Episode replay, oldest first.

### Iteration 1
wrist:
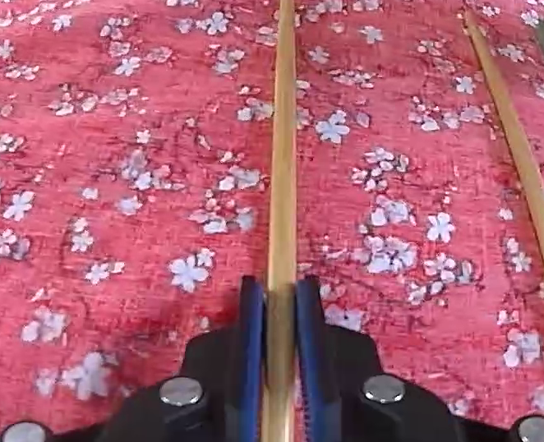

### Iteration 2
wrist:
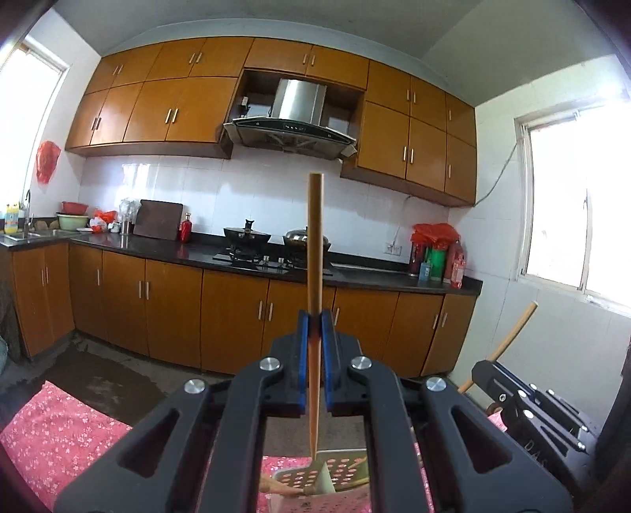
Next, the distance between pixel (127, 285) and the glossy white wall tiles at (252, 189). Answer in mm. The distance is about 1166 millimeters.
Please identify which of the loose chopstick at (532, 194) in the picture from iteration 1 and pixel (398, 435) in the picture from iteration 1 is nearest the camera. Pixel (398, 435) in the picture from iteration 1 sits closer.
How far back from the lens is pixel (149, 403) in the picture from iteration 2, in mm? About 927 millimeters from the camera.
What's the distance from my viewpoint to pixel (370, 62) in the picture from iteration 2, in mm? 1435 millimeters from the camera.
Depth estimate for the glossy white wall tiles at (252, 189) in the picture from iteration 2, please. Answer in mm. Somewhere near 1809 millimeters.
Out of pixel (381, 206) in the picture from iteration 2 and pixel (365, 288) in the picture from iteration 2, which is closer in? Should be pixel (365, 288) in the picture from iteration 2.
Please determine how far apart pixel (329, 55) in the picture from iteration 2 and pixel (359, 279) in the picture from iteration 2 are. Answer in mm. About 1702 millimeters apart.
